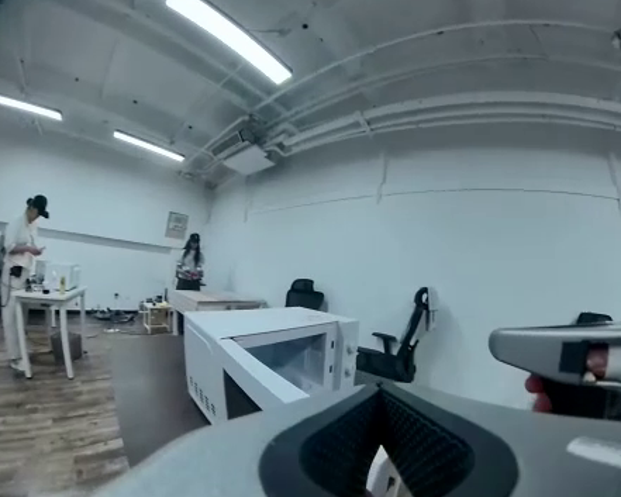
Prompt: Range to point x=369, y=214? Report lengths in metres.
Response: 2.346 m from the camera.

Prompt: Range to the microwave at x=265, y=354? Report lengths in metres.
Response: 0.730 m from the camera.

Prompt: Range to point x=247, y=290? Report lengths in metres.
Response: 3.594 m from the camera.

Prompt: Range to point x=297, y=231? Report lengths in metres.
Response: 3.044 m from the camera.

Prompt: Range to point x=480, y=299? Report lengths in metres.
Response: 1.409 m from the camera.

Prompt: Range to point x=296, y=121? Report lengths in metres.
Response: 3.132 m from the camera.

